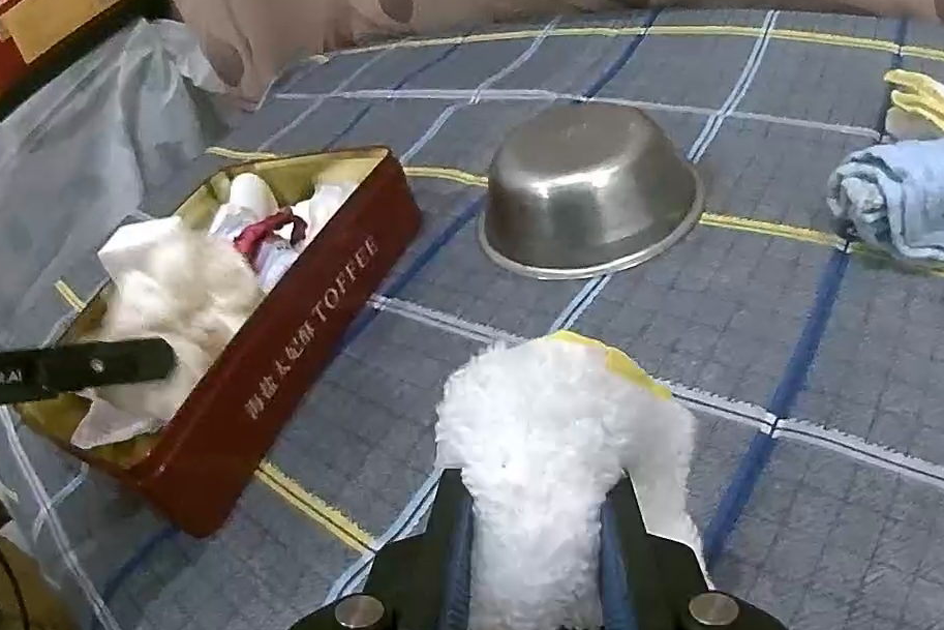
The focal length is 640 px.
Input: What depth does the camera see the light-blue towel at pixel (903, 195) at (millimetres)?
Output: 226 millimetres
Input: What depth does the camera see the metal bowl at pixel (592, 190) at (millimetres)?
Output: 297 millimetres
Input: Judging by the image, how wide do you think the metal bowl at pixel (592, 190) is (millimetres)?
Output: 112 millimetres
